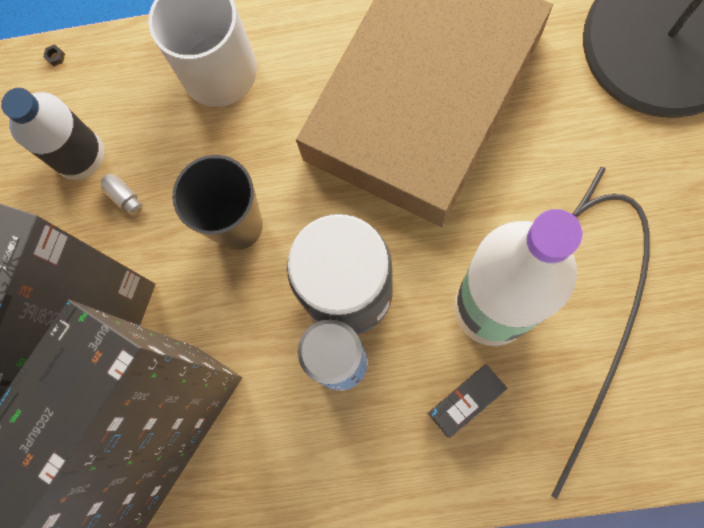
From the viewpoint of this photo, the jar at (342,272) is 620 mm away.
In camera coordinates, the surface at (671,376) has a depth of 729 mm.
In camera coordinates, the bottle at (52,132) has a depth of 706 mm.
